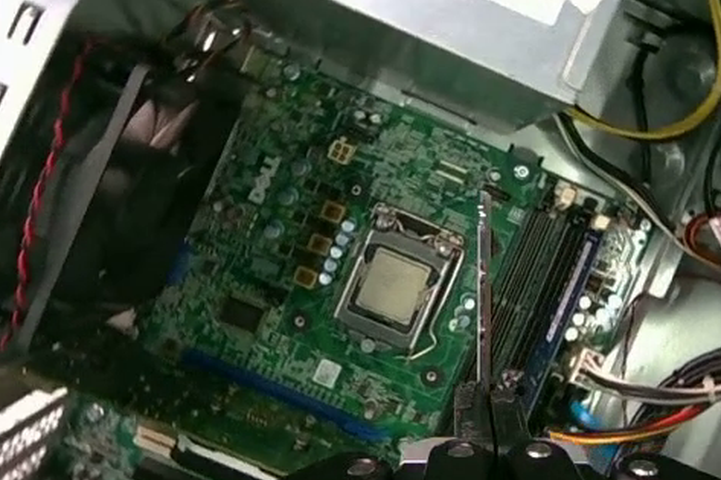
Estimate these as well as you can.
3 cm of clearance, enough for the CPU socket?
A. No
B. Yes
A.
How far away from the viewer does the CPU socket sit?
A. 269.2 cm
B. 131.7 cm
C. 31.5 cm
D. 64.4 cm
C.
